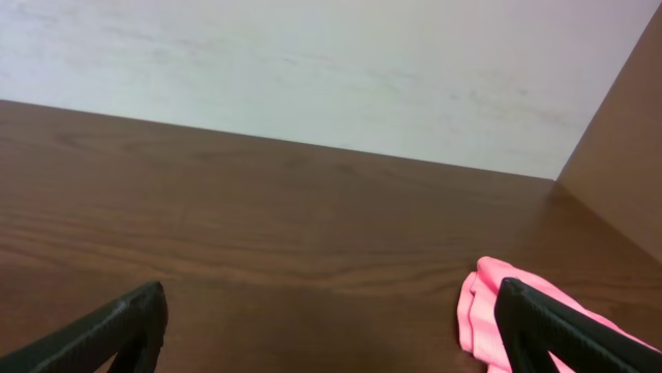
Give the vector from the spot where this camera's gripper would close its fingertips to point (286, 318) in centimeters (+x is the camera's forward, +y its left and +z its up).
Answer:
(19.0, 3.5, -7.9)

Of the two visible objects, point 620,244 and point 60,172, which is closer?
point 60,172

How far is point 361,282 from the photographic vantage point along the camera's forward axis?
13.24 inches

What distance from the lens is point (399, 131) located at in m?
0.618

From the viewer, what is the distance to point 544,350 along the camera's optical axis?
7.9 cm

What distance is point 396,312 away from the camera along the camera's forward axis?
1.020 feet

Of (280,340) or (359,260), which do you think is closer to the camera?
(280,340)

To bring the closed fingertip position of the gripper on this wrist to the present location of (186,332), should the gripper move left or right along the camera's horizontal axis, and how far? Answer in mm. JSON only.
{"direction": "left", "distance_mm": 109}

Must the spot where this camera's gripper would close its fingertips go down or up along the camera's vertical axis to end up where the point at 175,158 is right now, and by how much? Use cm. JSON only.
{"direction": "up", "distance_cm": 7.4}

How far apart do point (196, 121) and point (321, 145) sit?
22.3cm

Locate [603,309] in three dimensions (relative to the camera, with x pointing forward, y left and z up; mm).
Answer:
(365, -303, -136)

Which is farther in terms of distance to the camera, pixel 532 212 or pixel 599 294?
pixel 532 212

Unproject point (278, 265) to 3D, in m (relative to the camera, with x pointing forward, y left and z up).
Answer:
(0.335, 0.049, -0.080)

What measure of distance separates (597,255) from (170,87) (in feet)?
2.262

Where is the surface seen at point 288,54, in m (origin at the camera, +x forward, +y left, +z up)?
(0.542, 0.064, 0.211)

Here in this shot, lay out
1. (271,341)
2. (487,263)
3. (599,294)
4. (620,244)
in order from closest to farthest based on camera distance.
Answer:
(271,341), (487,263), (599,294), (620,244)

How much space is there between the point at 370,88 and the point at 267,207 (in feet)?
0.957

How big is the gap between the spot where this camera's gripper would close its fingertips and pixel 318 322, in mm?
210

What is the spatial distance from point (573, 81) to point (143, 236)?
71.4 centimetres

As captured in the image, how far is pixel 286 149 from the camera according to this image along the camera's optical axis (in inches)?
22.46

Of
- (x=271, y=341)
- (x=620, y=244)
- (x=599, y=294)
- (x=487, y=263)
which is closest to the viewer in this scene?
(x=271, y=341)

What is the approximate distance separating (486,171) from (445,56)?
237 millimetres

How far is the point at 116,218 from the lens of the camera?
0.352m

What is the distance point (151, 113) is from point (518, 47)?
63.3cm

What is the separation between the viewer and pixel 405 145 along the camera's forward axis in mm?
632

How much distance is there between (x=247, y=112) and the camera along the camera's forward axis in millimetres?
582

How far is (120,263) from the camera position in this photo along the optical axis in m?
0.302
